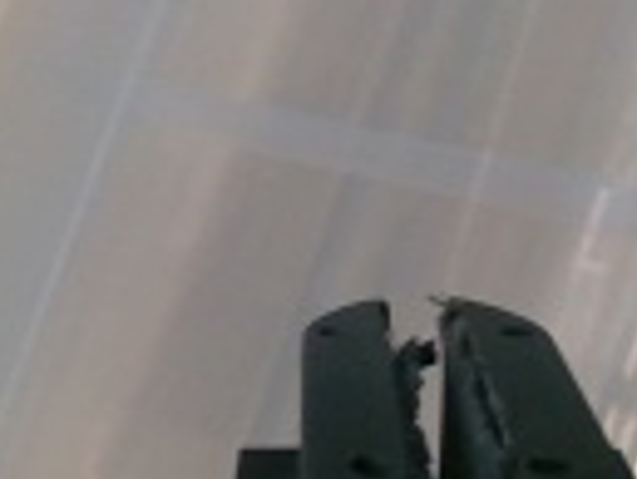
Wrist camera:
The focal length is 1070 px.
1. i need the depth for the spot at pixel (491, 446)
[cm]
8.7 cm
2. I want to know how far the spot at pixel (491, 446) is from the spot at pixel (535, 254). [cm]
22.2 cm
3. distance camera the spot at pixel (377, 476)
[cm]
8.3 cm
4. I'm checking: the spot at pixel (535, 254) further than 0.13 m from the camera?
yes
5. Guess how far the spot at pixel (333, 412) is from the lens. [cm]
9.2 cm
